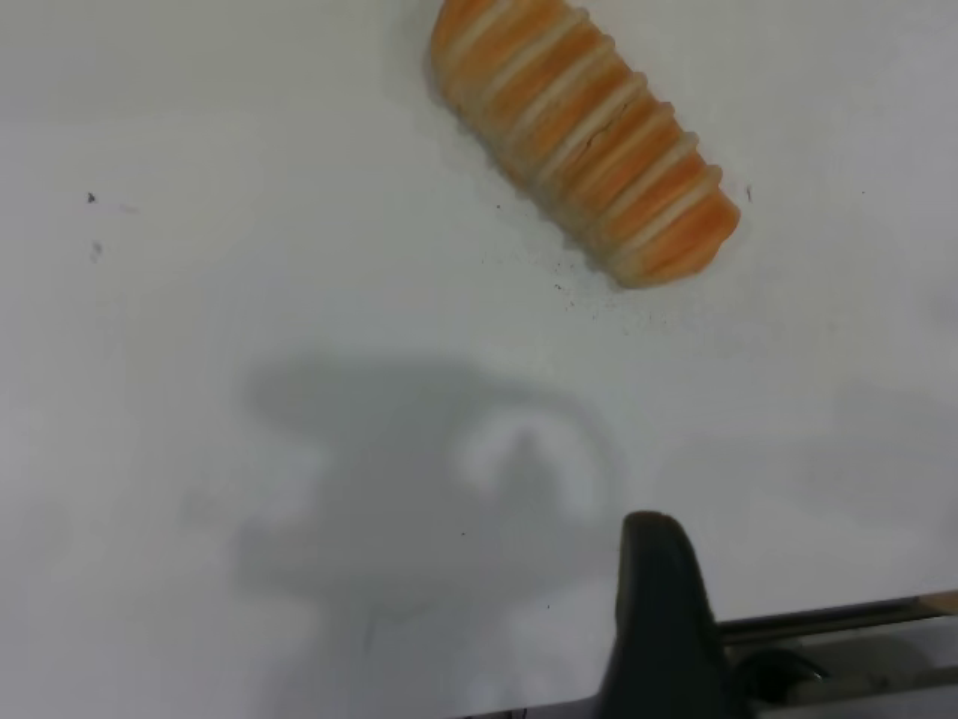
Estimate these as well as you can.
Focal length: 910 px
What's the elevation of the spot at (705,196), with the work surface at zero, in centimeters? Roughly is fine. 4 cm
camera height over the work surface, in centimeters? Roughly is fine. 38 cm
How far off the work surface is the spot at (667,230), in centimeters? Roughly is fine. 4 cm
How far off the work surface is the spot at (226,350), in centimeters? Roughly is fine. 0 cm
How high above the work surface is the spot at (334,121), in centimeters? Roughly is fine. 0 cm
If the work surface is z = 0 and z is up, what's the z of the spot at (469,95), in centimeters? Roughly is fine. 3 cm
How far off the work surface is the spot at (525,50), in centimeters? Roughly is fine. 4 cm
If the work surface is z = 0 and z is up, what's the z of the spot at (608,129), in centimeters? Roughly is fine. 4 cm
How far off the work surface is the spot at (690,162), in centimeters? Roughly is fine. 4 cm
